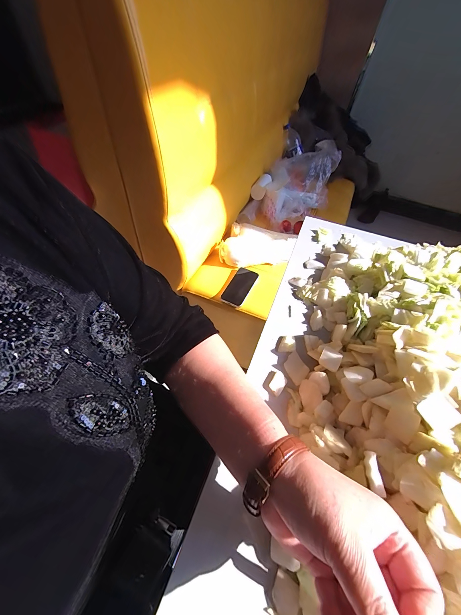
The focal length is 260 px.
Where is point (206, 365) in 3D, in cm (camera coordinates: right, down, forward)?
(-2.6, 6.3, 27.9)

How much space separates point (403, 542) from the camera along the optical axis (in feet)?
0.543

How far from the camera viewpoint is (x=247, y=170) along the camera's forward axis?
3.747 feet

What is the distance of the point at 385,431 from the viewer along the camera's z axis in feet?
0.820

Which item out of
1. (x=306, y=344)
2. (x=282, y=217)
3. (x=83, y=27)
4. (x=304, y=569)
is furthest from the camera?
(x=282, y=217)

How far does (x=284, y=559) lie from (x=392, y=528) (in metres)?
0.105

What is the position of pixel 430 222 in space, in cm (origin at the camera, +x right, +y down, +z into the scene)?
(160.4, -67.9, 207.2)

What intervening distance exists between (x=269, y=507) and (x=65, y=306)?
20.7 centimetres

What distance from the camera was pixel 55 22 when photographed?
452 mm

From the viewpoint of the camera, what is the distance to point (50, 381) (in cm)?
16.1

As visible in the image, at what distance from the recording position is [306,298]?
42.0cm

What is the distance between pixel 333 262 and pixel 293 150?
3.838 feet

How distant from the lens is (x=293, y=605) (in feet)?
0.690

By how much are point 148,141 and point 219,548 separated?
0.662 m

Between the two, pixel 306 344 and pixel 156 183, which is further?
pixel 156 183

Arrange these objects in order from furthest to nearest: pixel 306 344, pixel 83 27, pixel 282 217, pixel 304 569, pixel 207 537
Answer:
pixel 282 217 > pixel 83 27 > pixel 306 344 > pixel 207 537 > pixel 304 569

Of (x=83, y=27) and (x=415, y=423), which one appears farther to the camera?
(x=83, y=27)

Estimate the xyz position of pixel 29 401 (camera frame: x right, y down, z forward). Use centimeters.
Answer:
(-11.9, 5.5, 15.3)

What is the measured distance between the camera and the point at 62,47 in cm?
47.7

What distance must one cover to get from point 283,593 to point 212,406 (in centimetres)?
15.8

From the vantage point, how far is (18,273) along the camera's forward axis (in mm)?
160

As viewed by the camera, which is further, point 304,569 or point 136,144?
point 136,144

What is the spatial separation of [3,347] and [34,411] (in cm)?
4.2
